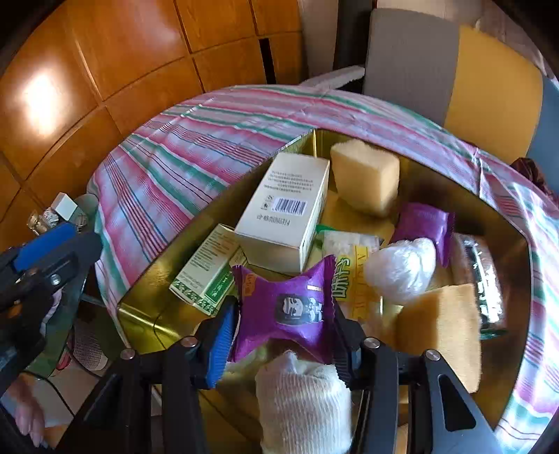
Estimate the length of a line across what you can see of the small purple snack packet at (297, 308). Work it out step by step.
Real size ≈ 4.5 cm
Edges: (240, 307), (333, 309)
Size in the image = √((333 - 240)² + (309 - 307)²) = 93 px
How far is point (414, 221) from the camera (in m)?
0.155
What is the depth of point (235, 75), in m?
0.747
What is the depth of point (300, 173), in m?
0.171
